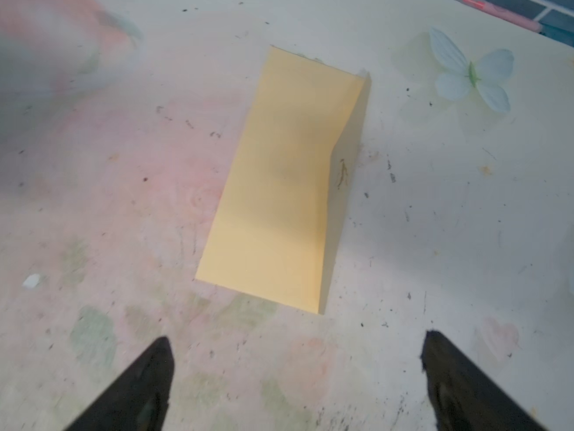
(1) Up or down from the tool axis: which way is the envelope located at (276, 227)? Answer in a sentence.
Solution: Go down.
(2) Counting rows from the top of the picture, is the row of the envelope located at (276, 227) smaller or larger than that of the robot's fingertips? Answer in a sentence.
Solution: The row number is smaller for the envelope located at (276, 227).
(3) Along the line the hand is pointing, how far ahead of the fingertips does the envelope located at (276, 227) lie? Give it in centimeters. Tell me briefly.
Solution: The envelope: 15.5 centimetres.
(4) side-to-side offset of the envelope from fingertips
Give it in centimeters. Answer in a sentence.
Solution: That's 1.3 centimetres left.
